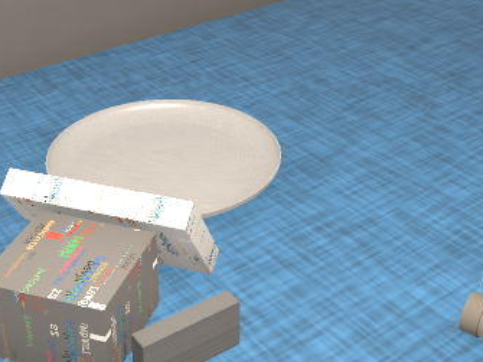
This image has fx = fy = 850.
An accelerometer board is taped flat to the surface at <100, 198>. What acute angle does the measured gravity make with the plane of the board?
56°

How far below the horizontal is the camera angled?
32°

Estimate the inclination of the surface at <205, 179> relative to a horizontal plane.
0°

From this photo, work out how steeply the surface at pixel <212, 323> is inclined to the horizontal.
89°

